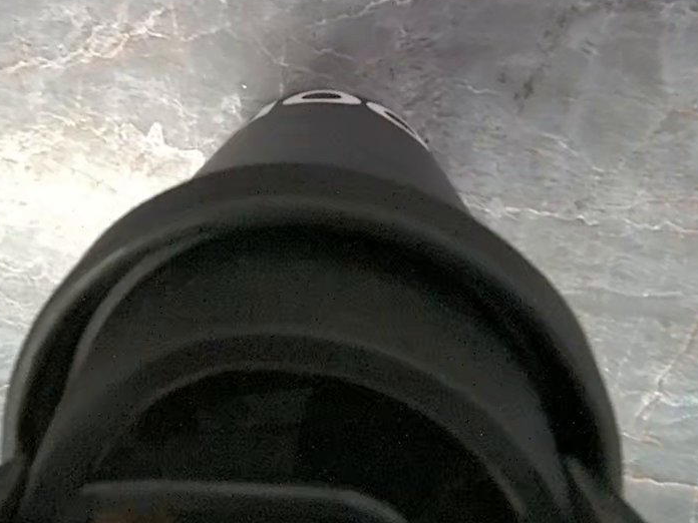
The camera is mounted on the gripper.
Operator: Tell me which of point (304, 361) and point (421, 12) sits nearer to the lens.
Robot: Point (304, 361).
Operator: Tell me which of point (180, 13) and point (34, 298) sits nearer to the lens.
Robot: Point (180, 13).
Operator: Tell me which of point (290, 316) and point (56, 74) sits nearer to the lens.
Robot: Point (290, 316).
